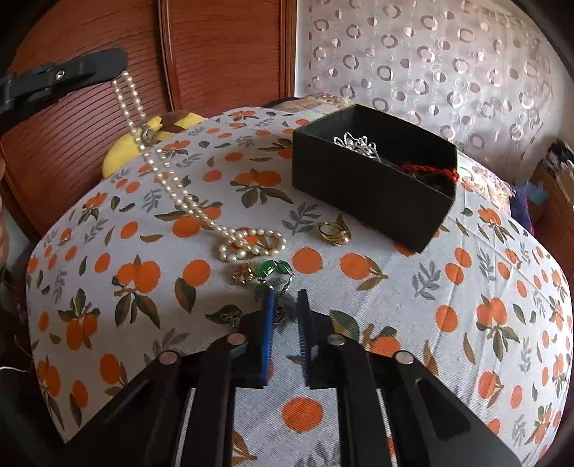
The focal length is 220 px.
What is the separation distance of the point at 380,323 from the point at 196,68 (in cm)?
98.2

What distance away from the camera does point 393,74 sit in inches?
50.77

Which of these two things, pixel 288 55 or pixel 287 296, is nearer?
pixel 287 296

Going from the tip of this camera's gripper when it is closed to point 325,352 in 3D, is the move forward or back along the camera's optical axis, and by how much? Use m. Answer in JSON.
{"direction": "back", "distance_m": 0.054}

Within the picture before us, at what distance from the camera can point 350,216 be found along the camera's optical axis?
0.571 ft

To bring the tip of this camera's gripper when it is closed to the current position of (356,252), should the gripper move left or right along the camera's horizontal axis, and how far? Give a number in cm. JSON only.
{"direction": "right", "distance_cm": 5.0}

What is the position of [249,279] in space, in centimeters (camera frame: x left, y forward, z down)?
(2.3, 13.8, 2.3)

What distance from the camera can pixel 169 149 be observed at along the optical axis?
261 mm

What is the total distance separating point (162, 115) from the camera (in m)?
0.43

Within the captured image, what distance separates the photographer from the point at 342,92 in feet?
5.55

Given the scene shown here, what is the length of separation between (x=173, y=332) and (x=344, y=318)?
0.10 metres

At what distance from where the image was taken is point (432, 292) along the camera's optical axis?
0.425 feet

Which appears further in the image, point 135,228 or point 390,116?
point 390,116

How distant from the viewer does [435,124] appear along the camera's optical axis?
1.36 meters

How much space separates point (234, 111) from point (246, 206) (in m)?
0.28

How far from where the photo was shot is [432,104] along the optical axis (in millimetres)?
1263

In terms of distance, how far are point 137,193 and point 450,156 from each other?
34.0 cm

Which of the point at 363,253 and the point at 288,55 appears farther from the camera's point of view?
the point at 288,55

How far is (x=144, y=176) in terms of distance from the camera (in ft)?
0.73

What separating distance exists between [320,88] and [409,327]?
7.494 ft

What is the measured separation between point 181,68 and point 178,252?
0.84 metres

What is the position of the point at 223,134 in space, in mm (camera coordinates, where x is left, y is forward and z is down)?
(88, 279, -152)

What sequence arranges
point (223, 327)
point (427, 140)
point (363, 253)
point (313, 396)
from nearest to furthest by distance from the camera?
point (313, 396) < point (223, 327) < point (363, 253) < point (427, 140)

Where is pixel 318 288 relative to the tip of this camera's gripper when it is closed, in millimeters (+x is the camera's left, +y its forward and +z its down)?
(-20, 6, -8)

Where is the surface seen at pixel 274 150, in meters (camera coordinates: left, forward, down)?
(0.013, 0.242, -0.107)

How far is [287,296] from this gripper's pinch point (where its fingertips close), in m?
0.004

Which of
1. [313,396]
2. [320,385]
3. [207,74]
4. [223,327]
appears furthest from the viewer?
[207,74]
